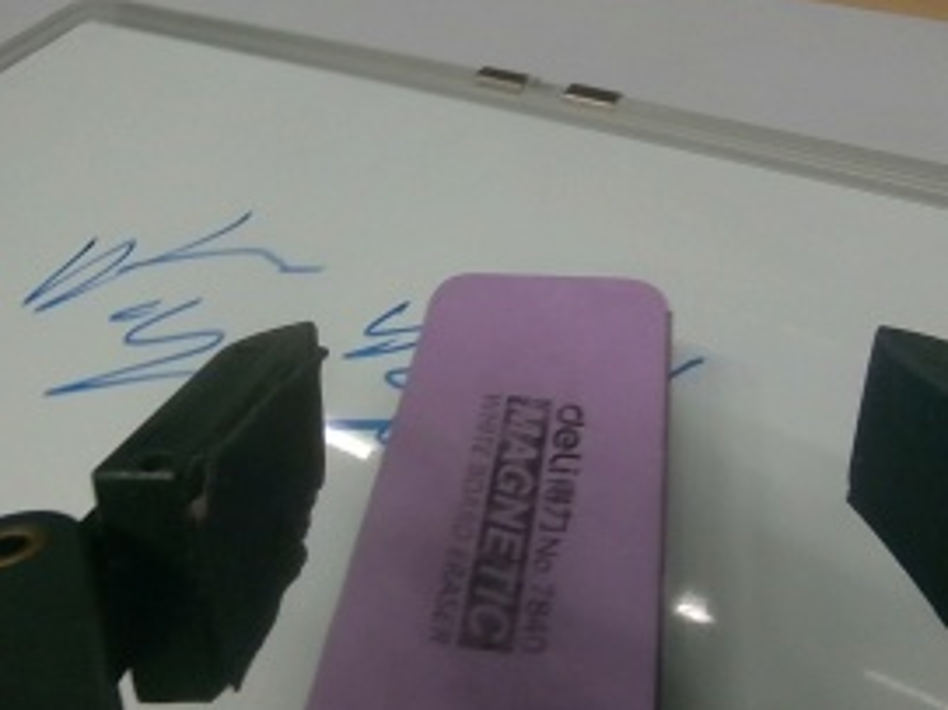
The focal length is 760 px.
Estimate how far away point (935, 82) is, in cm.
25.9
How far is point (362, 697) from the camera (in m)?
0.11
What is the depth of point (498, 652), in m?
0.11
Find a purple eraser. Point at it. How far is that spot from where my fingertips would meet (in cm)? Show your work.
Where the fingertips would meet: at (573, 379), depth ≈ 11.2 cm
Purple eraser: at (491, 652), depth ≈ 11.1 cm
Forward = object depth - fingertip depth = 11.1 - 11.2 = -0.1 cm
Right of the fingertips ≈ -1.2 cm
Down from the fingertips ≈ 4.0 cm
Straight-line distance = √(forward² + right² + down²) = √((-0.1)² + (-1.2)² + 4.0²) = 4.2 cm
